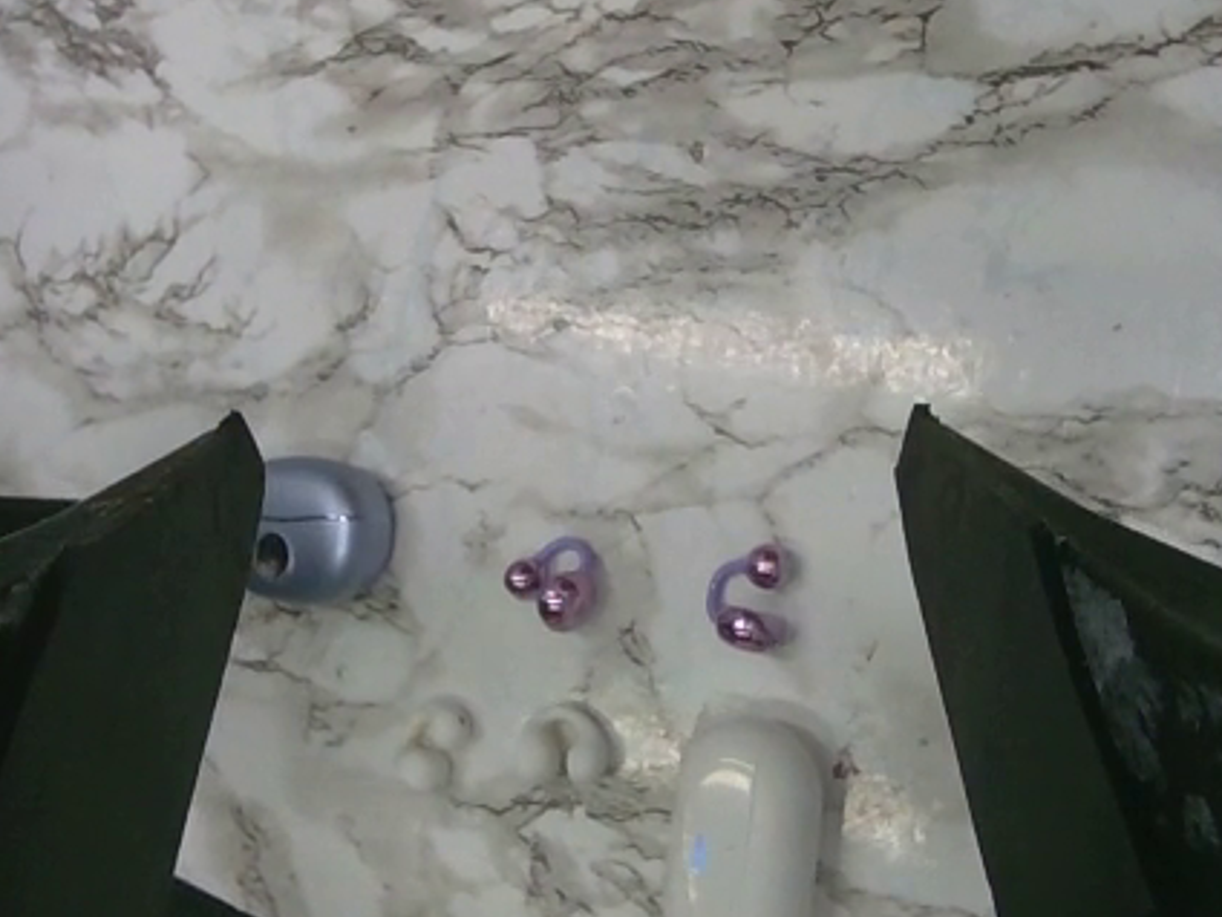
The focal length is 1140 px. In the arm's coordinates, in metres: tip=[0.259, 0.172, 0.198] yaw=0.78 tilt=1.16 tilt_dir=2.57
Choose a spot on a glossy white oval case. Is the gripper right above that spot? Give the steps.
Glossy white oval case: pixel (745, 857)
Where the gripper would land: (894, 521)
Gap right in the picture ~ -0.039 m
Gap up in the picture ~ -0.085 m
Picture right, in the arm's axes = (cos(yaw), sin(yaw)) = (cos(0.78), sin(0.78)) = (0.711, 0.703)
Picture up, in the arm's axes = (-sin(yaw), cos(yaw)) = (-0.703, 0.711)
Move = gap right * picture right + gap up * picture up = -0.039 * (0.711, 0.703) + (-0.085) * (-0.703, 0.711) = (0.032, -0.088) m
Goal = tip + move = (0.259, 0.172) + (0.032, -0.088) = (0.291, 0.084) m
Length of the move = sqrt(0.032**2 + (-0.088)**2) = 0.094 m
Lined up (within 0.02 m)? 0.094 >= 0.02, so no
